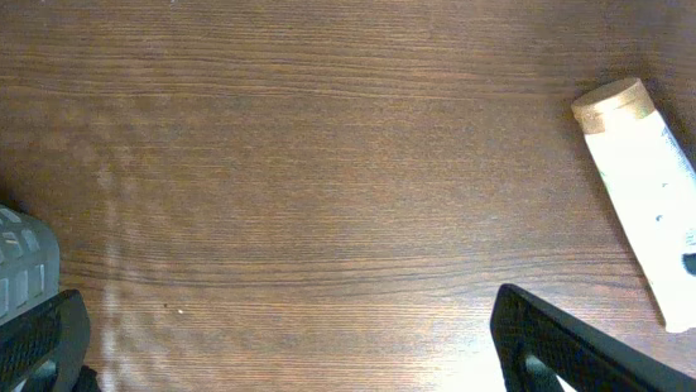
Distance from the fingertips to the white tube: 14.9 inches.
